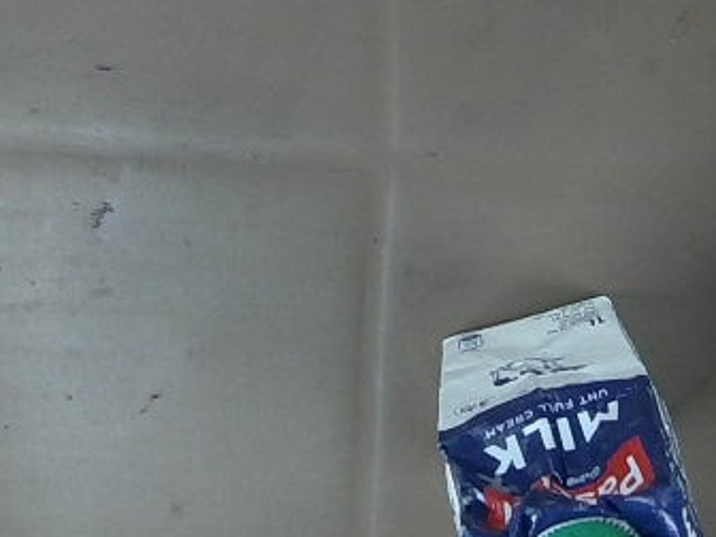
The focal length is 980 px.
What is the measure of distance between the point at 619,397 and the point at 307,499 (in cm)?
19.1

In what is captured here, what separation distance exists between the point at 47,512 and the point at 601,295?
264mm

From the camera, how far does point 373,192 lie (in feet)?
1.383

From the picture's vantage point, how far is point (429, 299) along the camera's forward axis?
42.8cm

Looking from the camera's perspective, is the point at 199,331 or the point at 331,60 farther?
the point at 199,331

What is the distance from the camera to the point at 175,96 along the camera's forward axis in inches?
16.61

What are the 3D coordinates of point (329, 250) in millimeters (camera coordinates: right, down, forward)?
(-12, -8, 428)

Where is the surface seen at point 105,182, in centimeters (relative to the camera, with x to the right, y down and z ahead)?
(-10.6, -3.7, 43.2)

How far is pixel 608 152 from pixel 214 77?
0.169 meters

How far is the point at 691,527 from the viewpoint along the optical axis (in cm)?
24.9

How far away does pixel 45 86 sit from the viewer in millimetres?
426

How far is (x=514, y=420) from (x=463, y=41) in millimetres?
172

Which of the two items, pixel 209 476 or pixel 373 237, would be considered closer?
pixel 373 237

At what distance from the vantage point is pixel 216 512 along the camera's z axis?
0.457 metres

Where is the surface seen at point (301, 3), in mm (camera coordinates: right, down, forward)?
(-23, -110, 409)

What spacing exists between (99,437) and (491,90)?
9.03 inches

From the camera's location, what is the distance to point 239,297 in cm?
43.6

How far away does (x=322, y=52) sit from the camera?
41.2cm

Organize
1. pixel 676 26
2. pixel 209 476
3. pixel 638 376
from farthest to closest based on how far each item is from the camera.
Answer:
pixel 209 476, pixel 676 26, pixel 638 376

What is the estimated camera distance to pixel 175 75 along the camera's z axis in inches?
16.53

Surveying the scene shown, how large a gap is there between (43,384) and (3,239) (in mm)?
65

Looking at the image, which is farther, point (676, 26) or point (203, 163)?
point (203, 163)

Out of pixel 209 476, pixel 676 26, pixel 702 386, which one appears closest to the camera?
pixel 676 26
